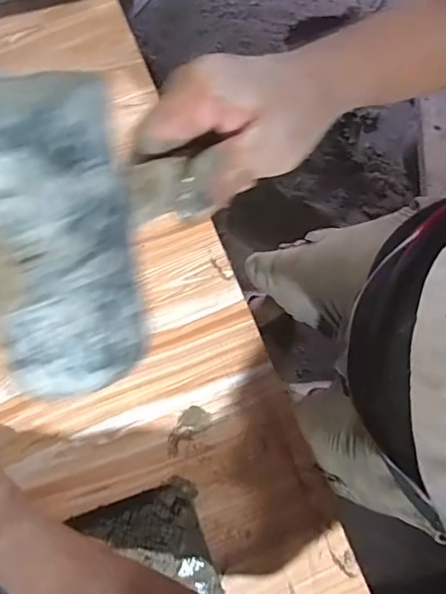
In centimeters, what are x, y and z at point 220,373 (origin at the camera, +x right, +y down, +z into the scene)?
(-1.0, 6.4, 42.9)

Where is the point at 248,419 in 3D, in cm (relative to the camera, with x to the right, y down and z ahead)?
(1.4, 10.1, 42.8)

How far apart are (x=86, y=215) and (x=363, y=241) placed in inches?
23.02

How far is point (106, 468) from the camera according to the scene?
40.4cm

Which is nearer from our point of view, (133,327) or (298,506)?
(133,327)

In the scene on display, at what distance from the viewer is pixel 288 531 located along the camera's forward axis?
422 mm

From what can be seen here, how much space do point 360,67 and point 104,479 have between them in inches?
14.28

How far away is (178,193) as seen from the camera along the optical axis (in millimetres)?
221

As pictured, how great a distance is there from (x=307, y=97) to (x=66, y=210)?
0.164 m

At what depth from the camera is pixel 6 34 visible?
434 mm

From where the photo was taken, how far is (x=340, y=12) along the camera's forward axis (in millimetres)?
1561

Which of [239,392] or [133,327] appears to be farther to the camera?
[239,392]

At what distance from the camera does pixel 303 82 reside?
0.800ft

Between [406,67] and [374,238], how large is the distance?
1.277ft

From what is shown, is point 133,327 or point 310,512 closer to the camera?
point 133,327

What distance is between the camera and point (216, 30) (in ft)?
4.828

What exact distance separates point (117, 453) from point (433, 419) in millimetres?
239

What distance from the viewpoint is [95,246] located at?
0.488ft

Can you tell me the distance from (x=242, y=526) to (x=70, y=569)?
161 mm

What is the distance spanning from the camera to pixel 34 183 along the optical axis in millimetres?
131

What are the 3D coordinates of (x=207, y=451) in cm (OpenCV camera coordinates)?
(-2.1, 12.7, 41.7)
